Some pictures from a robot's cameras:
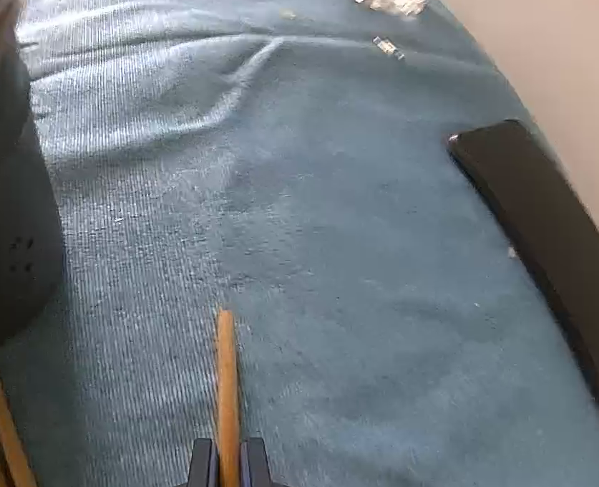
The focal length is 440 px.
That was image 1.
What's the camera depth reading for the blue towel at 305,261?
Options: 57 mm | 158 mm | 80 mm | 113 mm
158 mm
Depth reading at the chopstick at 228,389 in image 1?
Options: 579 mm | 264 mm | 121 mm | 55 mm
121 mm
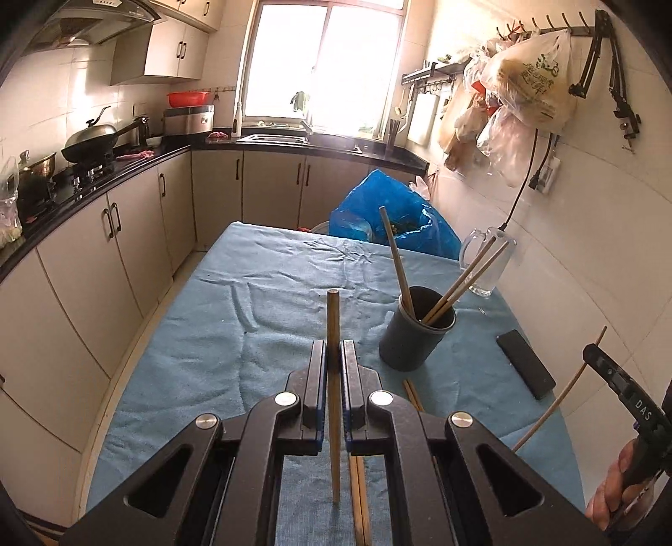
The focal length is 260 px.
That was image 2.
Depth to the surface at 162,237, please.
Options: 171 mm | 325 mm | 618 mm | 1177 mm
1177 mm
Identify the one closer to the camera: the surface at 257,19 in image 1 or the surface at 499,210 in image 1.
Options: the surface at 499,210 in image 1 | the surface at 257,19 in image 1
the surface at 499,210 in image 1
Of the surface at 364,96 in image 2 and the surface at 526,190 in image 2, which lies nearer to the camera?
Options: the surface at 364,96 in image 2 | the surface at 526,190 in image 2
the surface at 526,190 in image 2
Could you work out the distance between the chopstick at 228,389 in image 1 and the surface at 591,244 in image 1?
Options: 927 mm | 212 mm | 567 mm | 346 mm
212 mm
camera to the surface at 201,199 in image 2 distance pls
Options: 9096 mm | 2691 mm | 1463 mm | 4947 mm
1463 mm
